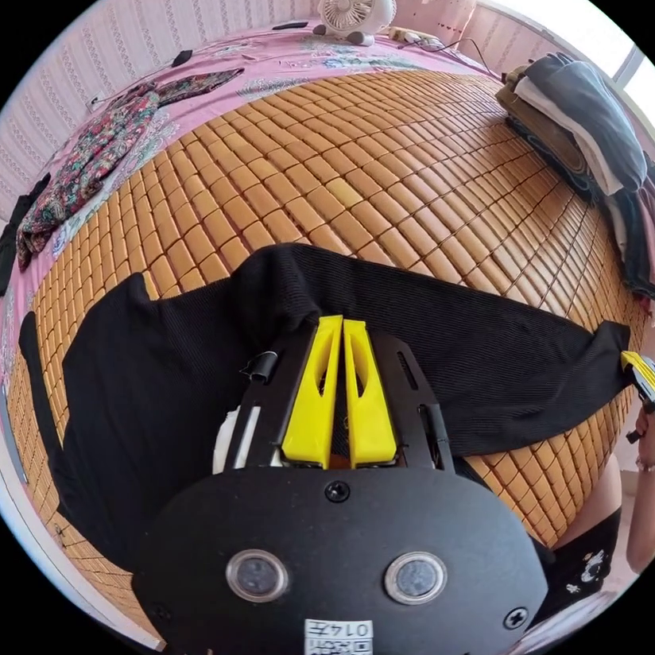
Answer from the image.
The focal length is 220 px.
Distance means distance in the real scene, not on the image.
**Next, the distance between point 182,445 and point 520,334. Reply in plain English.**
About 33 cm apart.

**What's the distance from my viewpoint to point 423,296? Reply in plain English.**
Point 423,296 sits about 18 cm away.

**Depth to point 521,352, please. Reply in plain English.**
It's 16 cm away.

